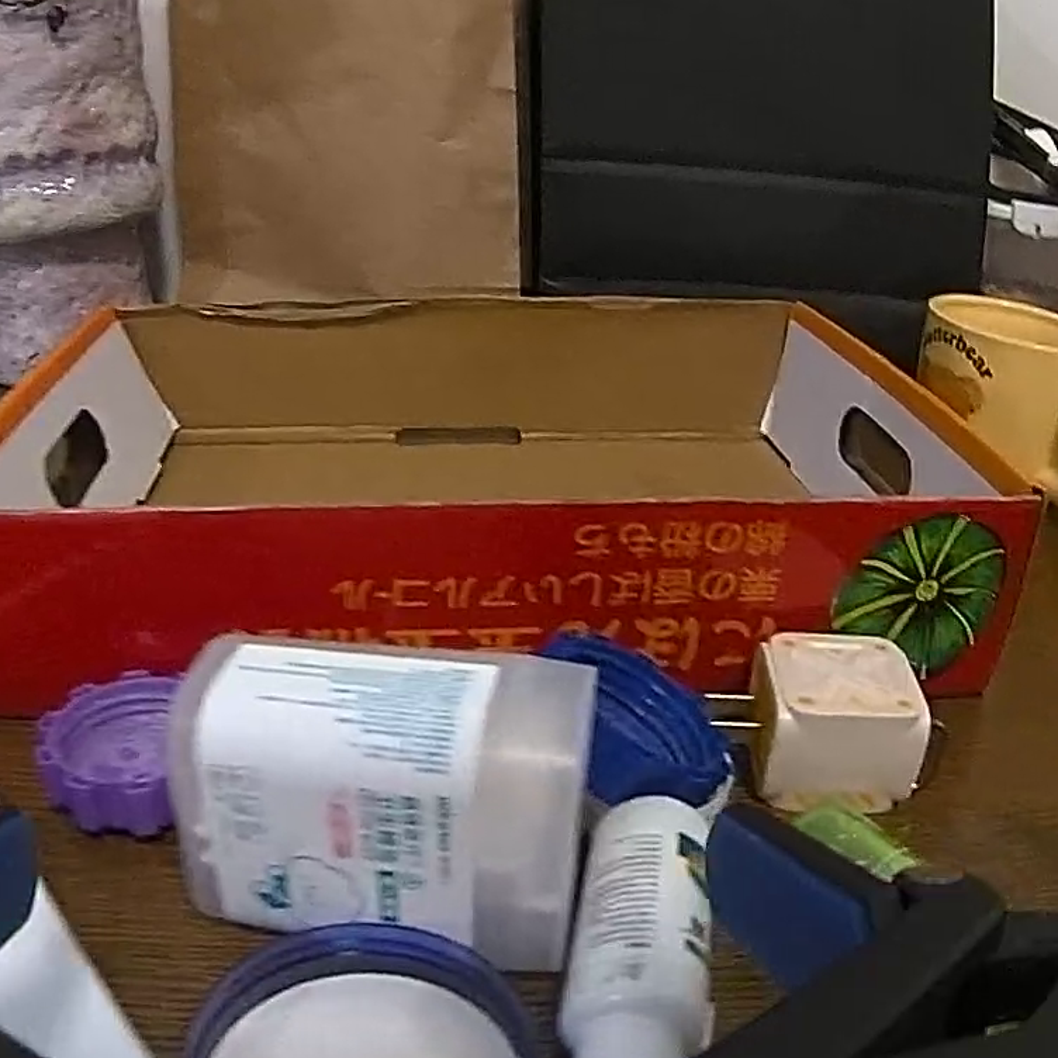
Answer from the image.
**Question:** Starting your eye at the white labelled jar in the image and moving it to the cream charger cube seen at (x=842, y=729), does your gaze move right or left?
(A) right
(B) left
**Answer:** (A) right

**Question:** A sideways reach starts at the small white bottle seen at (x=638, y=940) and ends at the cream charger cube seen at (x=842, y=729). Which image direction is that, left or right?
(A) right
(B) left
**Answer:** (A) right

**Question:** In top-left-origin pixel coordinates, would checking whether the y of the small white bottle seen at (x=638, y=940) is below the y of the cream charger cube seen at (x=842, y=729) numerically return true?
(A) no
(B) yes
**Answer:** (A) no

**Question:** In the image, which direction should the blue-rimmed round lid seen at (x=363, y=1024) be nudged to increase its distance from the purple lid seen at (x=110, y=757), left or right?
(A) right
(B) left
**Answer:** (A) right

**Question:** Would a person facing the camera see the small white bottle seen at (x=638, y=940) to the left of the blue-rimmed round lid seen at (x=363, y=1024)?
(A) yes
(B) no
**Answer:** (A) yes

